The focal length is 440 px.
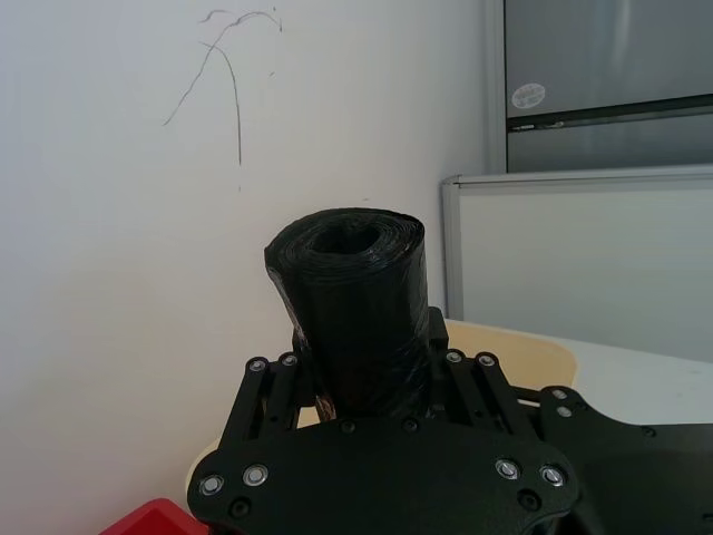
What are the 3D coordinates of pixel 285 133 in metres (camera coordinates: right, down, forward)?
(-0.070, -0.137, 0.442)

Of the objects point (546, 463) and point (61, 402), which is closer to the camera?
point (546, 463)

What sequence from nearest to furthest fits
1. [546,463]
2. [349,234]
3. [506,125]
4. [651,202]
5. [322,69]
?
[546,463]
[349,234]
[322,69]
[651,202]
[506,125]

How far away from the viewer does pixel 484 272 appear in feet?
2.717

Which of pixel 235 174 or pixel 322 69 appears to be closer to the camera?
pixel 235 174

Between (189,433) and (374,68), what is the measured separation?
47.5cm

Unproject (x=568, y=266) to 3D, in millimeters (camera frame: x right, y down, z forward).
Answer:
(370, -4, 758)

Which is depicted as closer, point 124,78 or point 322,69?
point 124,78

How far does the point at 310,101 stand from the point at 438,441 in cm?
41.5

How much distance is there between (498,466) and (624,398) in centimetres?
52.0

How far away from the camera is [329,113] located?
496 millimetres

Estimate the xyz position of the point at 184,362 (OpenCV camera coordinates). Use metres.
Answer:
(-0.155, 0.084, 0.395)

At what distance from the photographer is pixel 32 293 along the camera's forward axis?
284mm

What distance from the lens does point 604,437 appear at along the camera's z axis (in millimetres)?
157

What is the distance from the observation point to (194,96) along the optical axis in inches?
13.77

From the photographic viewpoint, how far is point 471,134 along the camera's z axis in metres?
0.921

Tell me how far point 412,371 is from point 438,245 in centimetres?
72.0

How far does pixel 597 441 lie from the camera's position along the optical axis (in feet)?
0.511

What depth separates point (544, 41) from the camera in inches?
41.32

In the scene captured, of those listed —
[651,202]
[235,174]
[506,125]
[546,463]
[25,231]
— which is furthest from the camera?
[506,125]

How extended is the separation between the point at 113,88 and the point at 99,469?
0.941 ft

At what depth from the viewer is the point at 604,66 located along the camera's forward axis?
1.011 m

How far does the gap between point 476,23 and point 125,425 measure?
0.881m
